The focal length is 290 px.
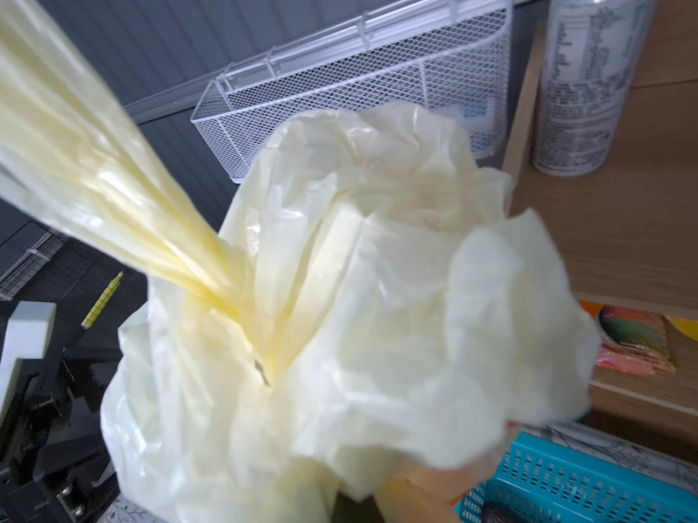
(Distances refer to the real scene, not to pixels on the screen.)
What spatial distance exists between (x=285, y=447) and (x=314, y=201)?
0.064 metres

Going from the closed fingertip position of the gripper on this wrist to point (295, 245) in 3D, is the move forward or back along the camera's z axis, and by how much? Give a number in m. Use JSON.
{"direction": "back", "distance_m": 0.017}

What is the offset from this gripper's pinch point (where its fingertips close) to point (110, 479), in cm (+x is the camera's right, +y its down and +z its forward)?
(-16.8, 10.3, 11.2)

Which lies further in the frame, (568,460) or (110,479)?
(568,460)

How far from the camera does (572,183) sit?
0.938 feet

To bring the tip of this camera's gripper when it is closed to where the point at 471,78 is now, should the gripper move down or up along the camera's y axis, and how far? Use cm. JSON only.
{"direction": "up", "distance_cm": 20.3}

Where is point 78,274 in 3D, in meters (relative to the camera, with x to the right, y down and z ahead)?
(-0.609, 0.027, 0.616)

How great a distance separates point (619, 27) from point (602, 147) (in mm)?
91

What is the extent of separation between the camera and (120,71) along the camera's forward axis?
51.9 centimetres

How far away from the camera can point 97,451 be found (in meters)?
0.191

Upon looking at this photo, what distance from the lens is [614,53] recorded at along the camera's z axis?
0.211m

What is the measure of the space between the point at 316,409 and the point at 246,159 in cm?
40.8

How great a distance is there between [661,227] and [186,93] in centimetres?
63.7

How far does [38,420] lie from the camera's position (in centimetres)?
20.6

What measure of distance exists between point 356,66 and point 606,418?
55.3 centimetres

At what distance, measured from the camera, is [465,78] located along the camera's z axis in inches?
10.64

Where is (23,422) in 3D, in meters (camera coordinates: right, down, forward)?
(-0.234, 0.109, 0.196)

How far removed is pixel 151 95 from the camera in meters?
0.543

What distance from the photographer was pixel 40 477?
0.165 m

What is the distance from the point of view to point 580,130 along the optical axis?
0.830 ft

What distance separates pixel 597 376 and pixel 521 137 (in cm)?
25.3

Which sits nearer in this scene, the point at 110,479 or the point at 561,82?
the point at 110,479

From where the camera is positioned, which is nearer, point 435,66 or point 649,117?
point 435,66

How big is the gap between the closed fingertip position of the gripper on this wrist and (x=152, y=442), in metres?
0.053

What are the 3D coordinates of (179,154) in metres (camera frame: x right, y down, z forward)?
(-0.401, -0.236, 0.660)

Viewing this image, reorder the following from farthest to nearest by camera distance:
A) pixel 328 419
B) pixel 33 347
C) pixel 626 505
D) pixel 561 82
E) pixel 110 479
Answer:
pixel 626 505 → pixel 561 82 → pixel 110 479 → pixel 33 347 → pixel 328 419

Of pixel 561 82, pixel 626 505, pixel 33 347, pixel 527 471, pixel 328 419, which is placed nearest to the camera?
pixel 328 419
